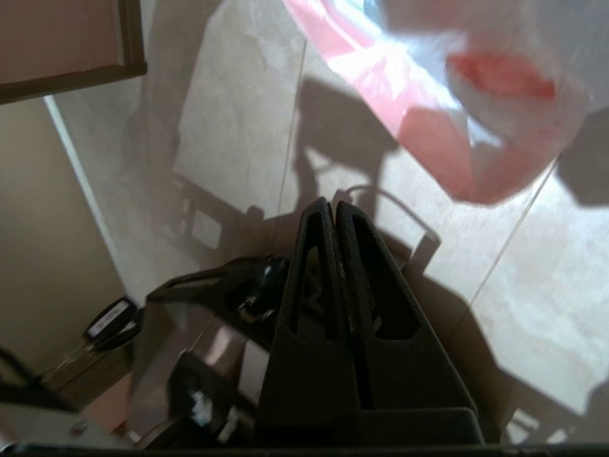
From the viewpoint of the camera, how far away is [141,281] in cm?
103.5

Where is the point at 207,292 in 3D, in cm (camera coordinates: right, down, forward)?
(-10.1, 6.6, 42.2)

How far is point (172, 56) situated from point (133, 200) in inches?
14.27

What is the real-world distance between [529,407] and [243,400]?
1.234ft

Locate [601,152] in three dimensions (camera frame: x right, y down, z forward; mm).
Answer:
(269, -69, 369)

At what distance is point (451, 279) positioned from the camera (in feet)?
1.691

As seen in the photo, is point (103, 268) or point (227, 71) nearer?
point (227, 71)

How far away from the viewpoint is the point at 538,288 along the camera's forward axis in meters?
0.456

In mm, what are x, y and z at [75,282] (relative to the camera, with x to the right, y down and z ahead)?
(-581, 138, 1028)

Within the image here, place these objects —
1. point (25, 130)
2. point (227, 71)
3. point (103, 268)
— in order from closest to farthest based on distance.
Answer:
point (227, 71) < point (25, 130) < point (103, 268)

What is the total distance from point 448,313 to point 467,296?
0.140 feet

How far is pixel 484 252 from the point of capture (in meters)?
0.476

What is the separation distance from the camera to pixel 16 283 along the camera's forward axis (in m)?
0.912

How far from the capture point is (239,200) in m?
0.687

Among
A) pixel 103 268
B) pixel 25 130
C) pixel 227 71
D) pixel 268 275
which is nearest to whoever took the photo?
pixel 268 275

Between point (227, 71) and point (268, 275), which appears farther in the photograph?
point (227, 71)

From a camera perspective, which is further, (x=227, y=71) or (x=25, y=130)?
(x=25, y=130)

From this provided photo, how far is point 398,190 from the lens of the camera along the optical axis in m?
0.506

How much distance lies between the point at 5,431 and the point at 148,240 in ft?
2.099

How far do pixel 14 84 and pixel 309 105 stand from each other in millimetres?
393

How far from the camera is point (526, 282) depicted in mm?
462

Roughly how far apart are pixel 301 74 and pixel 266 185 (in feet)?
0.599

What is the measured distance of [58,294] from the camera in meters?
0.999
